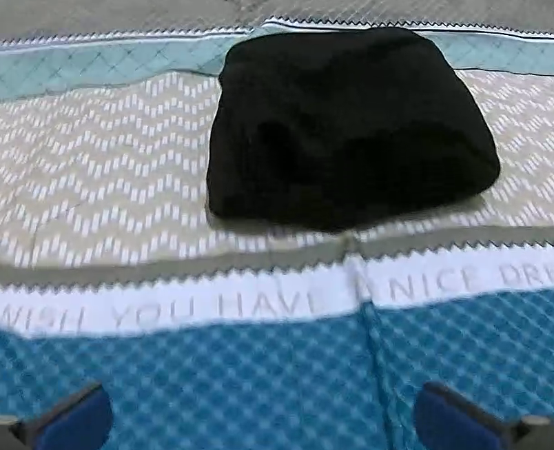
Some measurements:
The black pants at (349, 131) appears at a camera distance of 11.8 in.
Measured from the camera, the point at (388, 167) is 12.1 in away.
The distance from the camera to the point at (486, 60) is 21.1 in.
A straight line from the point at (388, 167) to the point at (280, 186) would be 2.6 in long.
